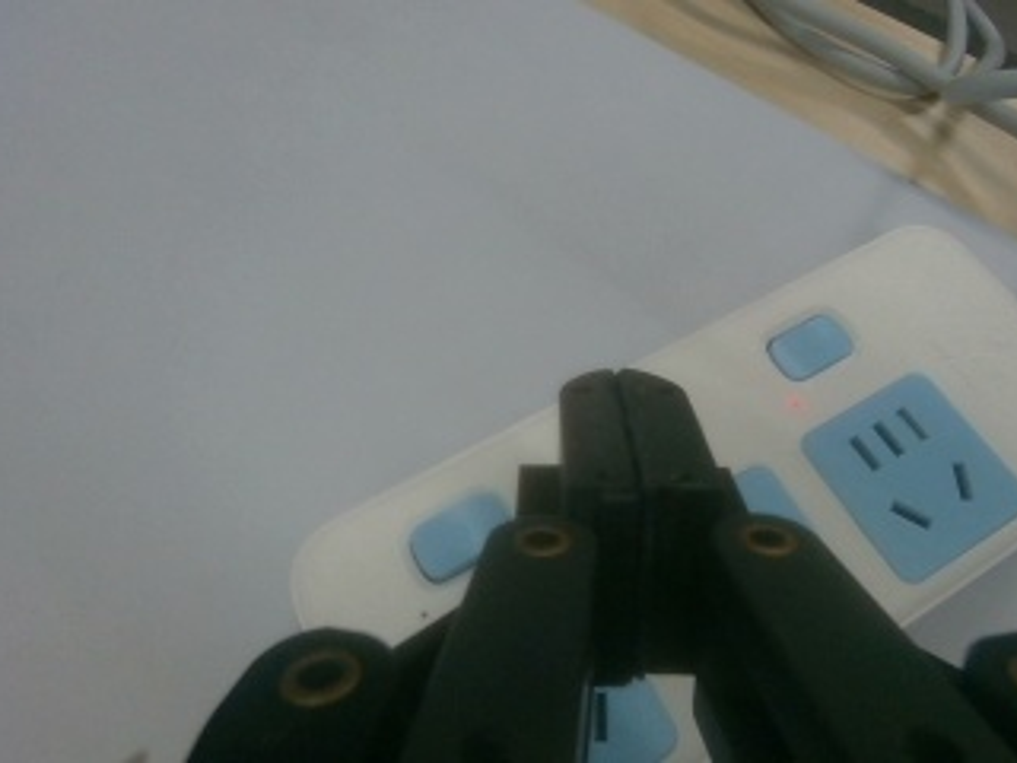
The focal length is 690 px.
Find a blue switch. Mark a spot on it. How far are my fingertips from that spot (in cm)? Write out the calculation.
Where the fingertips would meet: at (609, 421), depth ≈ 11.2 cm
Blue switch: at (808, 344), depth ≈ 15.1 cm
Forward = object depth - fingertip depth = 15.1 - 11.2 = 3.9 cm
Right of the fingertips ≈ 4.6 cm
Down from the fingertips ≈ -1.4 cm
Total distance = √(forward² + right² + down²) = √(3.9² + 4.6² + (-1.4)²) = 6.2 cm
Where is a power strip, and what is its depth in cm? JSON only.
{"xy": [980, 348], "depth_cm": 15.1}
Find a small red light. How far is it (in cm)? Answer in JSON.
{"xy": [796, 402], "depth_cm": 14.5}
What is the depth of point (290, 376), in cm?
17.9
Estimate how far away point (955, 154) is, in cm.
25.0
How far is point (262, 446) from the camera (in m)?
0.170
